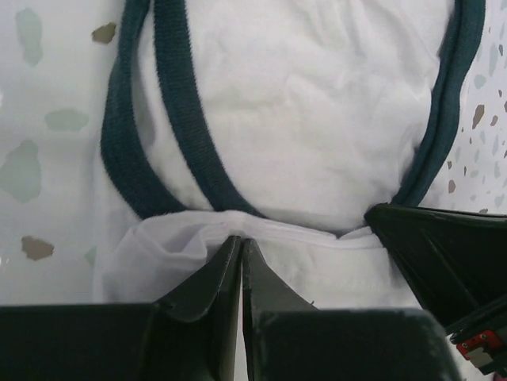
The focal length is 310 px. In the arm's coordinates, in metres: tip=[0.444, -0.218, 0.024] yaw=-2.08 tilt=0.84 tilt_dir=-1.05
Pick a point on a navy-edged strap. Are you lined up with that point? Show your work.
Navy-edged strap: at (131, 174)
Spot straight below the gripper: (233, 239)
Gap right in the picture ≈ -0.048 m
Gap up in the picture ≈ 0.035 m
Picture right, in the arm's axes = (cos(yaw), sin(yaw)) = (cos(-2.08), sin(-2.08)) = (-0.487, -0.873)
Picture up, in the arm's axes = (-sin(yaw), cos(yaw)) = (0.873, -0.487)
Move = gap right · picture right + gap up · picture up = -0.048 · (-0.487, -0.873) + 0.035 · (0.873, -0.487) = (0.054, 0.025) m
Goal = tip + move = (0.444, -0.218) + (0.054, 0.025) = (0.498, -0.193) m
Length of the move = √(0.054² + 0.025²) = 0.060 m
Lined up (within 0.02 m)? 0.060 ≥ 0.02, so no
